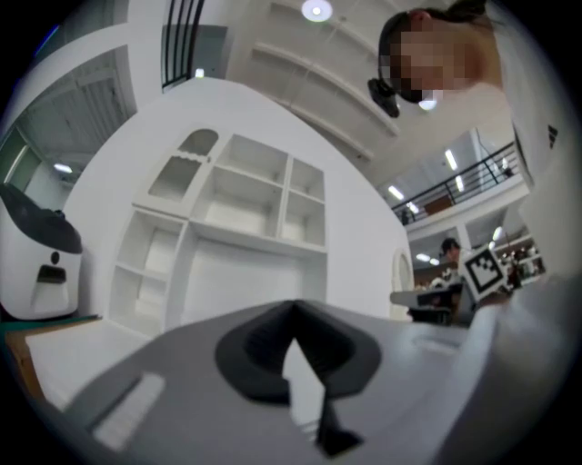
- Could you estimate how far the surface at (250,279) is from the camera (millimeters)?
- 737 millimeters
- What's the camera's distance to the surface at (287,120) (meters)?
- 1.429 meters
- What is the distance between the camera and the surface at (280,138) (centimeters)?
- 122.1 centimeters
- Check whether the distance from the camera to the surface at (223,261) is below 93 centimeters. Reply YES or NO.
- YES
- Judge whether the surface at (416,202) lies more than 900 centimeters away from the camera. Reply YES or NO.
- NO
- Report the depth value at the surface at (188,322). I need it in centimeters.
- 52.2 centimeters
